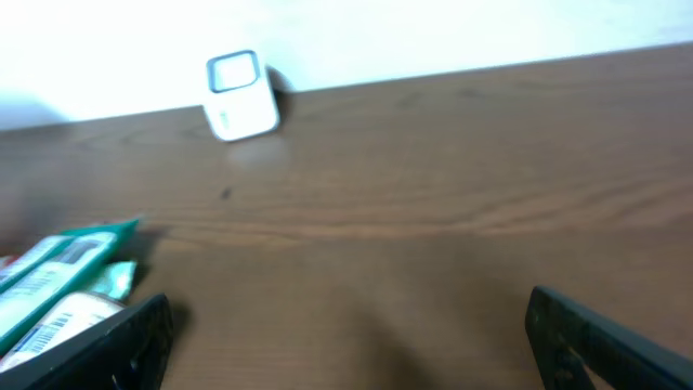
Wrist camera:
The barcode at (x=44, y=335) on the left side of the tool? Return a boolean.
true

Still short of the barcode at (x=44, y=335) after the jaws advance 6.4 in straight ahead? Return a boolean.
false

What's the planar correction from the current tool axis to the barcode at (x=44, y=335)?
left by 6.7 in / down by 3.3 in

